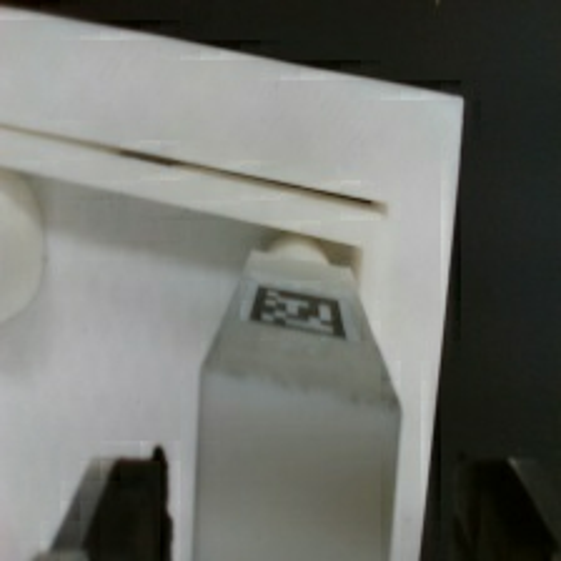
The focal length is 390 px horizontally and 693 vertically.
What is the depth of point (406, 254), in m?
0.122
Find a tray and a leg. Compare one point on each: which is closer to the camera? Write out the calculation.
Tray: at (151, 301), depth ≈ 15.3 cm
Leg: at (296, 414), depth ≈ 6.2 cm
Depths: 6.2 < 15.3
Answer: leg
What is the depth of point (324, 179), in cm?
12.1
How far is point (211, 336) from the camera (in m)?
0.153
